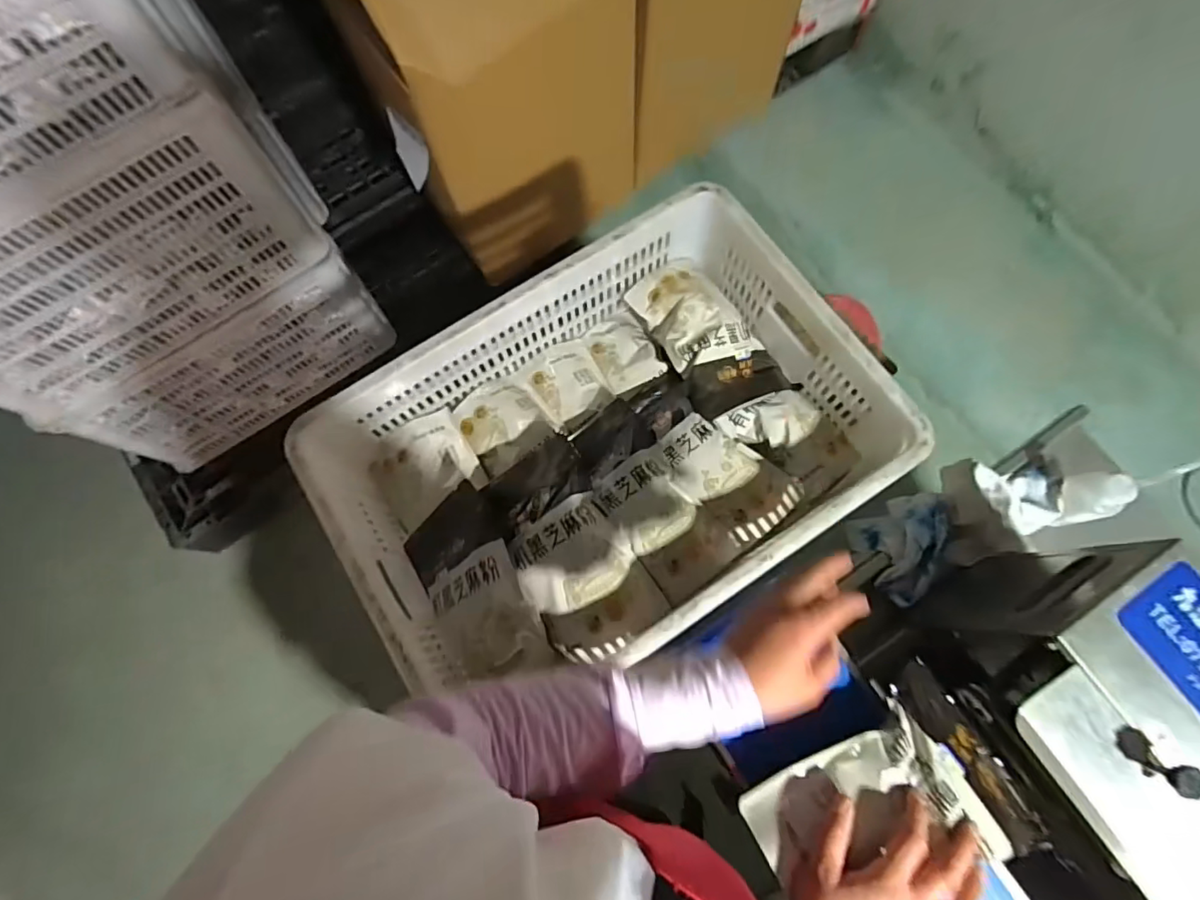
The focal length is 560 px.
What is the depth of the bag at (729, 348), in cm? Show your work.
Endpoints: (648, 274), (788, 447)
Real size: about 30.6 cm
Size in pixels = sqrt((788 - 648)^2 + (447 - 274)^2) = 223 px
Distance from the camera = focal length * real size / size in pixels = 560 * 30.6 / 223 = 76.8 cm
